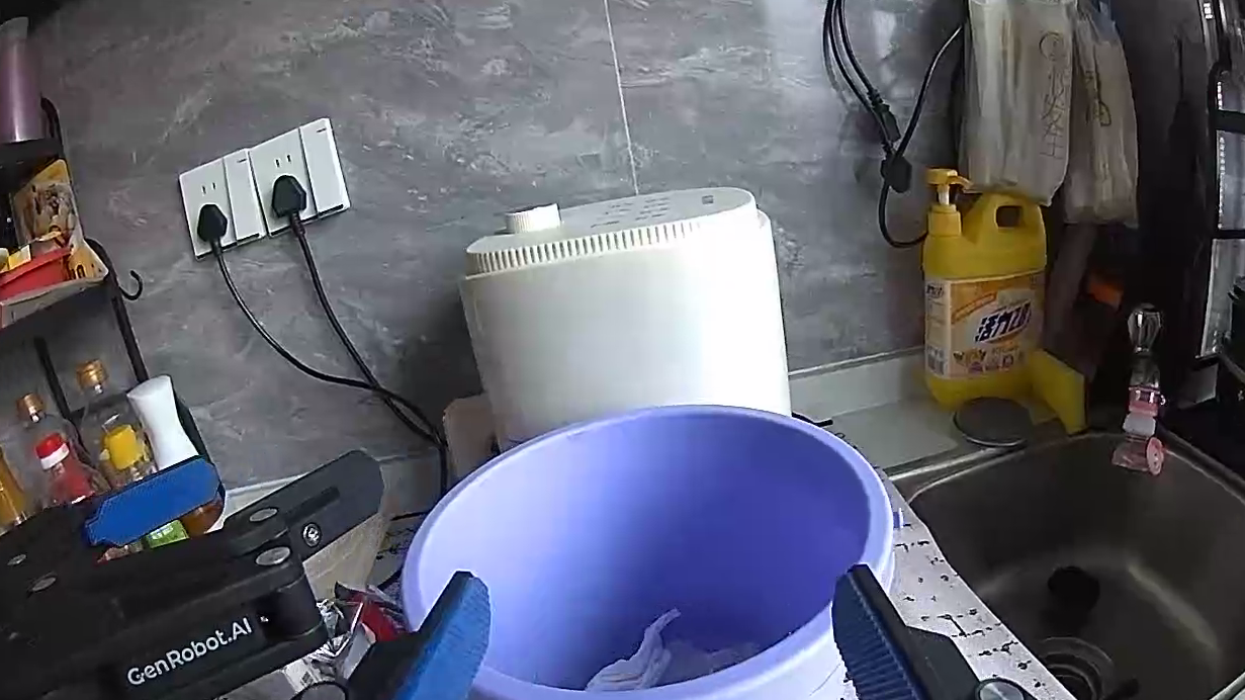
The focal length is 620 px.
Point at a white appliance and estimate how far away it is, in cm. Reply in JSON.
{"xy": [644, 300], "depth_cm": 33.3}
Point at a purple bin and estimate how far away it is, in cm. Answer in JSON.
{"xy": [734, 520], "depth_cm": 32.4}
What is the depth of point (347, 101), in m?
0.454
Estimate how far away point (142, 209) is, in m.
0.440
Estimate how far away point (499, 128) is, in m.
0.492
